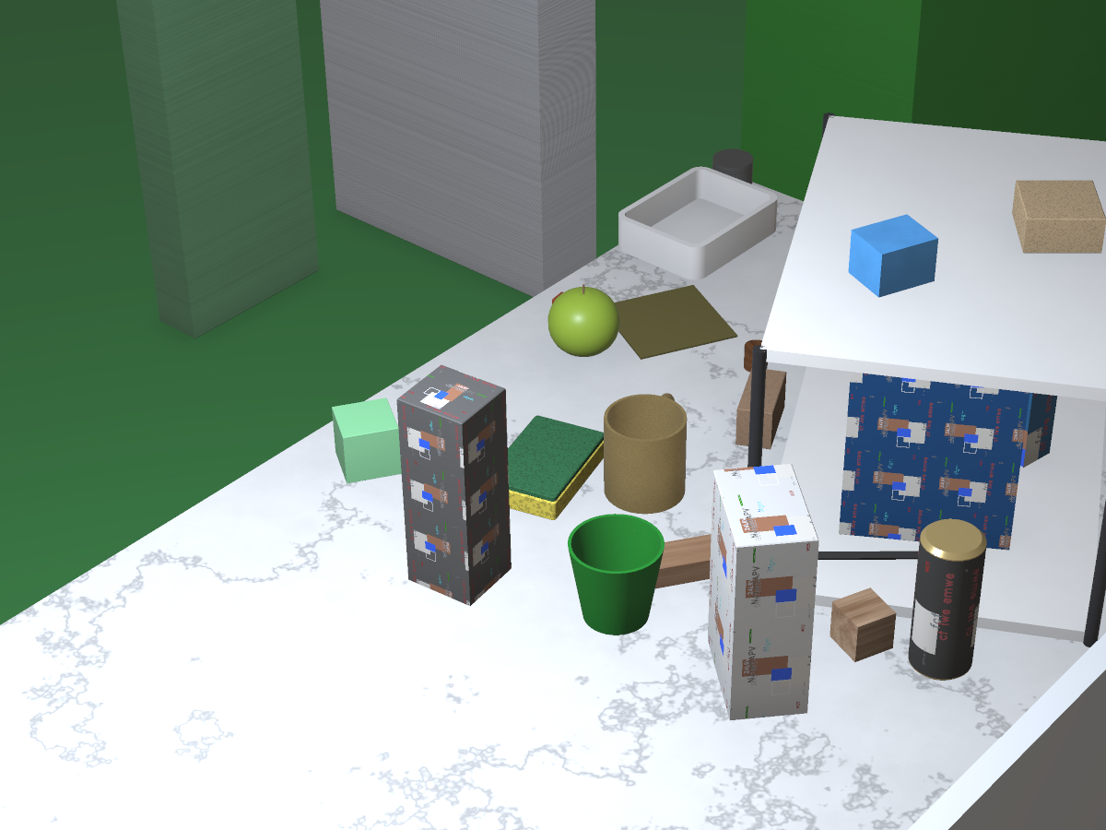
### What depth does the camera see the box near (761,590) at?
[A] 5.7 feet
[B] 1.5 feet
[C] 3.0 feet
A

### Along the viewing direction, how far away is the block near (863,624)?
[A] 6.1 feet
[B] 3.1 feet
A

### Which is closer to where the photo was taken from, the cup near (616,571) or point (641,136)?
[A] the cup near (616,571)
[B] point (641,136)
A

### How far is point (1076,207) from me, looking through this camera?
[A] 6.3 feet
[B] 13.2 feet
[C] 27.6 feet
A

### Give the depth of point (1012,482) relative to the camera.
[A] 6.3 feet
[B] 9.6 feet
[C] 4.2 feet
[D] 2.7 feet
A

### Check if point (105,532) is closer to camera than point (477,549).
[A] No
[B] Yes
A

